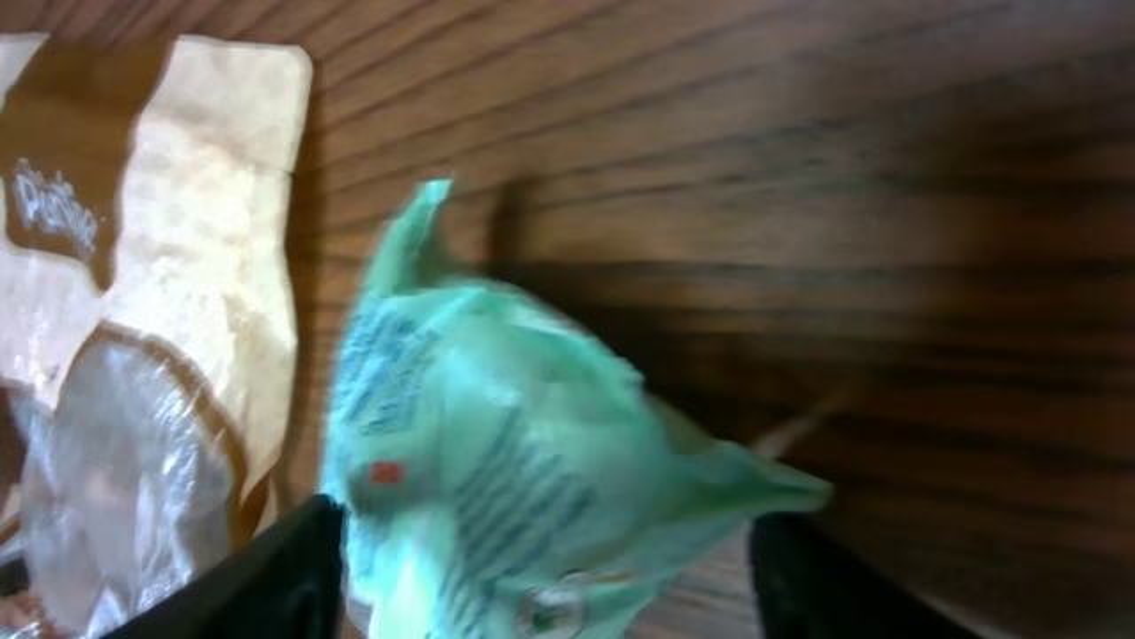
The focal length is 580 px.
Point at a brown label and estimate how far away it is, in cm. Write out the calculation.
Location: (80, 91)
Endpoints: (44, 250), (91, 50)
Apparent size = √((91 − 44)² + (250 − 50)²) = 205 px
Physical size ≈ 5.8 cm
Distance = focal length × physical size ÷ apparent size = 580 × 5.8 ÷ 205 = 16.4 cm
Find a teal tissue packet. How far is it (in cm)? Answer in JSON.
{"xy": [534, 487], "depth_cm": 7.9}
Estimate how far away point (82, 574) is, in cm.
18.7
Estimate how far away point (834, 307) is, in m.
0.085
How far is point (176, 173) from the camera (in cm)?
13.1
